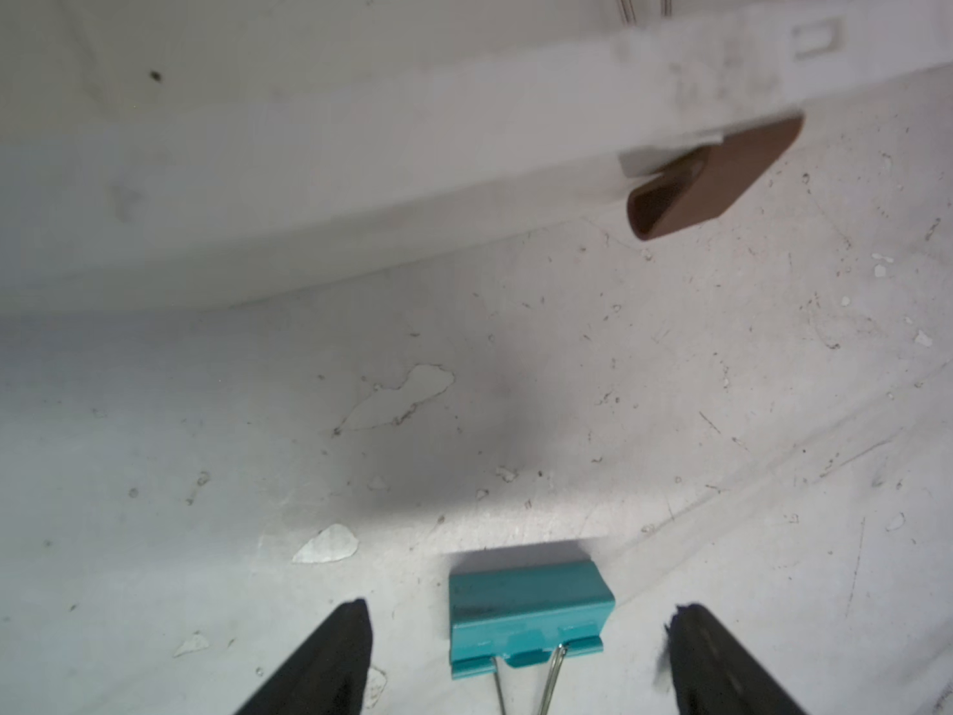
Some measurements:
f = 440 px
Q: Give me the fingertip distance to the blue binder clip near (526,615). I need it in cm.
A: 3.6cm
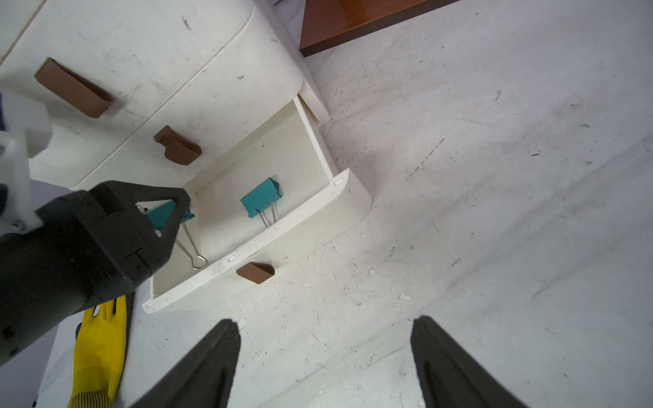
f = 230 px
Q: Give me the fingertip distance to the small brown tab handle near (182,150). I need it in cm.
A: 22.3cm
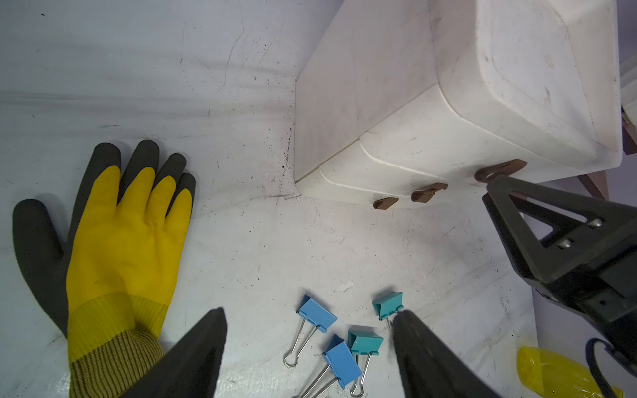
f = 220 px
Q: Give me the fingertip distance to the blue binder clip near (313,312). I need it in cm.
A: 22.5cm
